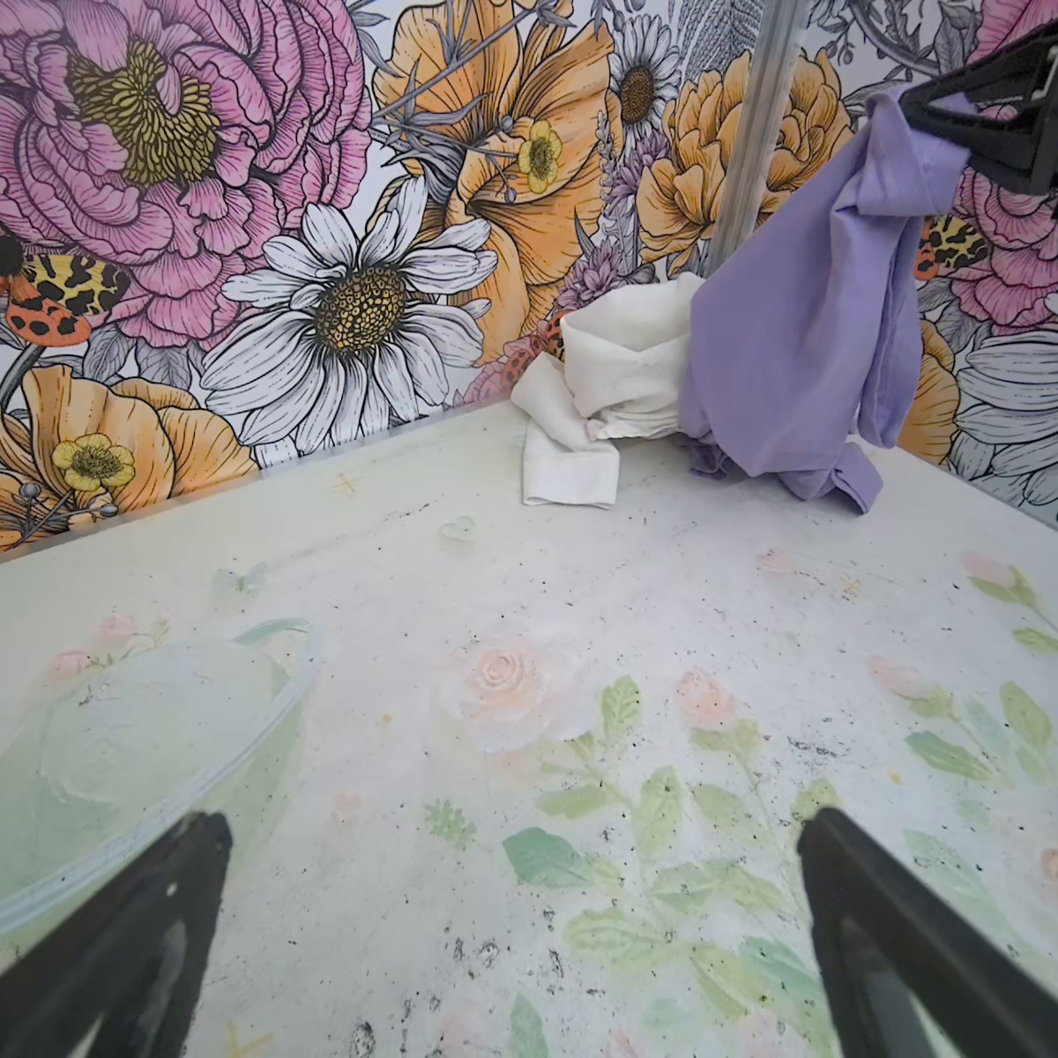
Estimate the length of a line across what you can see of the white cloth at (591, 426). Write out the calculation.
Real size: about 20.8 cm
Edge pixels: (579, 503), (614, 290)
Size in the image = sqrt((614 - 579)^2 + (503 - 290)^2) = 216 px
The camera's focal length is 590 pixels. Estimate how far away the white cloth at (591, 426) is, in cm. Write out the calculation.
Depth = focal length * real size / size in the image = 590 * 20.8 / 216 = 56.8 cm
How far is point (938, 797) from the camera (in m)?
0.39
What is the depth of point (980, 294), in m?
0.66
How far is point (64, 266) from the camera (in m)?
0.47
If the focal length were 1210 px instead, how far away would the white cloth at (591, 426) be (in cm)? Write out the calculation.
Depth = focal length * real size / size in the image = 1210 * 20.8 / 216 = 116.5 cm
